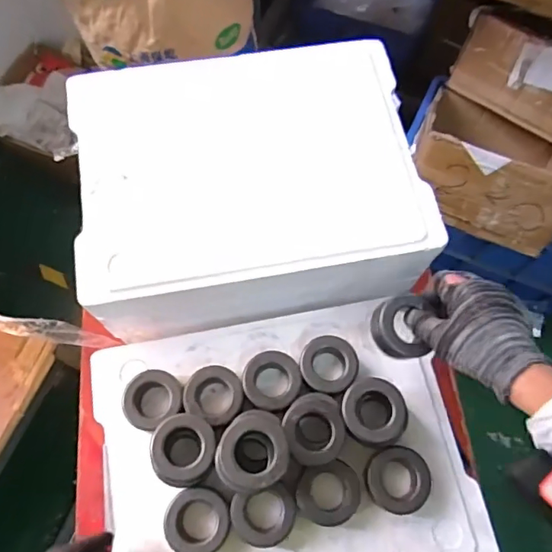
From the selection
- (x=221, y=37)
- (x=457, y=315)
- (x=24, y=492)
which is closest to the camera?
(x=457, y=315)

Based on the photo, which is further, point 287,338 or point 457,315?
point 287,338

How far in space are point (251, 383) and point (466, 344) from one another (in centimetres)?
22.0

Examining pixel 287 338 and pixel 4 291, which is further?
pixel 4 291

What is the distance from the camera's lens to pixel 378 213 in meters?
0.546

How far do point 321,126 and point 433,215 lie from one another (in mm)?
166

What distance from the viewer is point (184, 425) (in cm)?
47.9

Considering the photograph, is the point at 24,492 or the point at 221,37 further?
the point at 24,492

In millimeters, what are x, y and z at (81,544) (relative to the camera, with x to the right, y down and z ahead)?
(-170, 235, 445)

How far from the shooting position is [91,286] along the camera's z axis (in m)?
0.502

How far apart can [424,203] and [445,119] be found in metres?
0.854

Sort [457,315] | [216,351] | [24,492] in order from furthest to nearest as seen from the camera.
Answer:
[24,492], [216,351], [457,315]

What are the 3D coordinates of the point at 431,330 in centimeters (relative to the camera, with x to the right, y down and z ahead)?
(13.7, 4.8, 44.6)

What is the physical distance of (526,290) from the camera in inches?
53.98

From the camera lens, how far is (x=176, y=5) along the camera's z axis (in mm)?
1011

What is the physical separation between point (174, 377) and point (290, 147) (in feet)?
0.942

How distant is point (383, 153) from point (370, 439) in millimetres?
304

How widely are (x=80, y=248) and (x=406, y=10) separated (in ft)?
4.965

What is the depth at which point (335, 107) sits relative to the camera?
0.590 metres

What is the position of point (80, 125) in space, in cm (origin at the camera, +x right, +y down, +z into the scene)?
(-21.6, -16.6, 56.1)

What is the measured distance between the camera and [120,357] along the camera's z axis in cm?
56.4

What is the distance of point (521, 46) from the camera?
3.377 ft

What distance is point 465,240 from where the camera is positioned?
1245 mm
